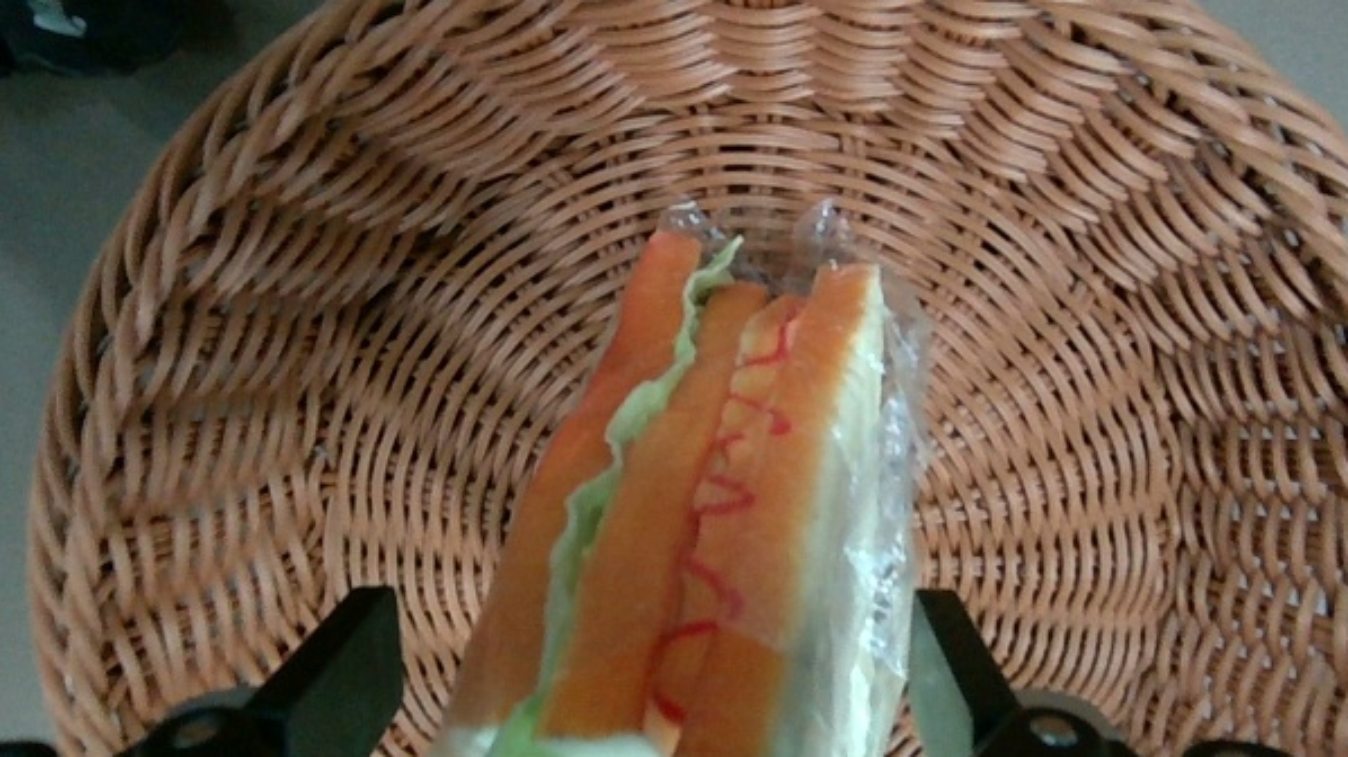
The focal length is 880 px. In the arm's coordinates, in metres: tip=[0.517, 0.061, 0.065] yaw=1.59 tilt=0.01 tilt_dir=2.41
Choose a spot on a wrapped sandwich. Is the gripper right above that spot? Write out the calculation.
Wrapped sandwich: pixel (702, 562)
Spot straight below the gripper: (662, 604)
Error right in the picture ≈ 0.010 m
Error up in the picture ≈ 0.029 m
Picture right, in the arm's axes = (cos(yaw), sin(yaw)) = (cos(1.59), sin(1.59)) = (-0.019, 1.000)
Picture up, in the arm's axes = (-sin(yaw), cos(yaw)) = (-1.000, -0.019)
Move = error right * picture right + error up * picture up = 0.010 * (-0.019, 1.000) + 0.029 * (-1.000, -0.019) = (-0.029, 0.009) m
Target = tip + move = (0.517, 0.061) + (-0.029, 0.009) = (0.488, 0.070) m
Length of the move = sqrt((-0.029)^2 + 0.009^2) = 0.030 m
Lined up (within 0.02 m)? 0.030 >= 0.02, so no
